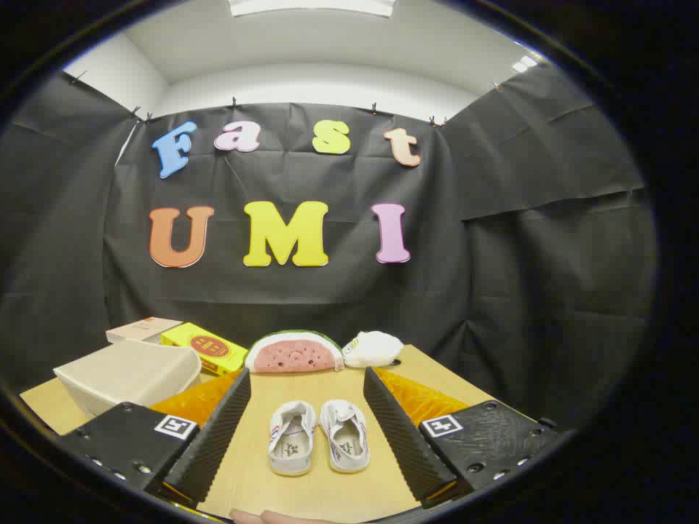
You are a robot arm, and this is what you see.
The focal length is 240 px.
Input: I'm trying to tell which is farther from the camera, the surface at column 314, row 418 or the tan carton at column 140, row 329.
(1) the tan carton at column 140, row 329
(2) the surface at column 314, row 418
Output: 1
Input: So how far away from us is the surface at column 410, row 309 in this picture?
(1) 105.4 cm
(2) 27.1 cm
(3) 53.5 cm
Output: 1
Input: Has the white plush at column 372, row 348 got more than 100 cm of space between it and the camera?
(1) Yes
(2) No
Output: 2
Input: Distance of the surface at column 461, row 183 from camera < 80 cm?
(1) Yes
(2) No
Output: 2
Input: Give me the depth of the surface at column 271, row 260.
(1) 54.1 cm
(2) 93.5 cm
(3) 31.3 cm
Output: 2
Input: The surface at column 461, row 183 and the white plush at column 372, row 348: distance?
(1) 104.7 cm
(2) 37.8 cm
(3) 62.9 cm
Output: 1
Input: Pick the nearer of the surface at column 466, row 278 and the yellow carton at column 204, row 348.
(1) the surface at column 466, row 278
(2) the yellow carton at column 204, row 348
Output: 2
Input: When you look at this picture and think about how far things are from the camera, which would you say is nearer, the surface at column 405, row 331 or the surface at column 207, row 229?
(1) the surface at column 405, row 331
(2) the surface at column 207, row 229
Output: 2
